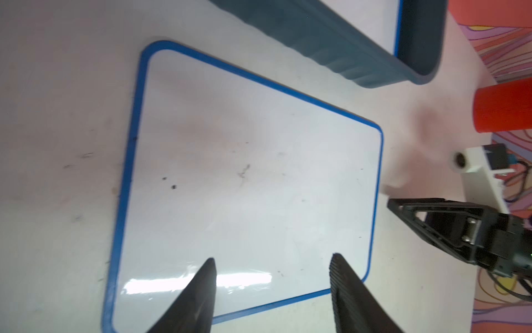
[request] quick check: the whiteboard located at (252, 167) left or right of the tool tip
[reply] Left
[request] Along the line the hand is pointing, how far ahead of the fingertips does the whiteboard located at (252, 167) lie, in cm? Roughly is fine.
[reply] 10 centimetres
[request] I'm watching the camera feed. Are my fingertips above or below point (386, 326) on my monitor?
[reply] Above
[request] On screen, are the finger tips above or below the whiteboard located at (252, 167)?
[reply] Below
